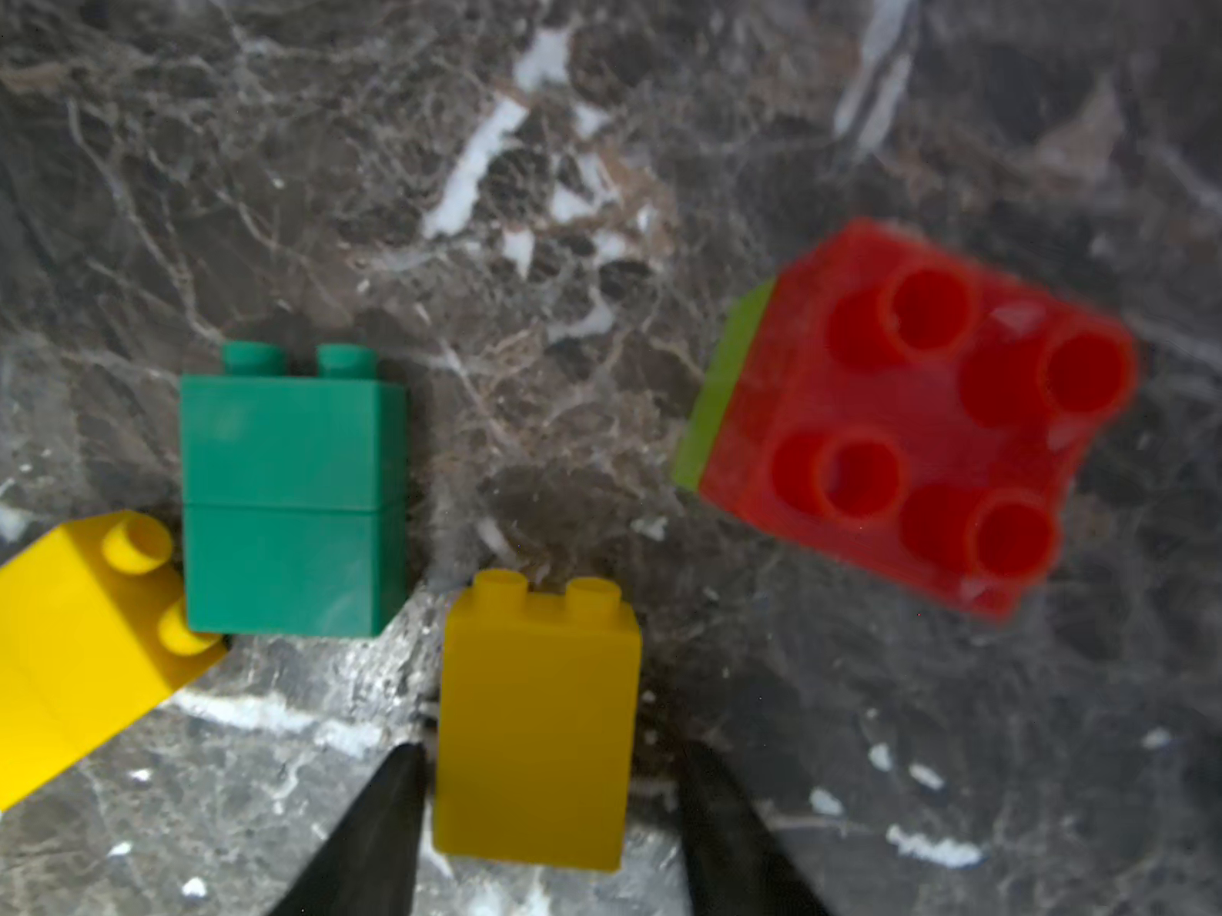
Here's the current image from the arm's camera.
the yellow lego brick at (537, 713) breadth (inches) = 1.2
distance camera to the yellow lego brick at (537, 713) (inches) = 3.3
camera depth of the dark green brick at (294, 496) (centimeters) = 8.1
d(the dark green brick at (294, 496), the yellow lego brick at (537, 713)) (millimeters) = 50
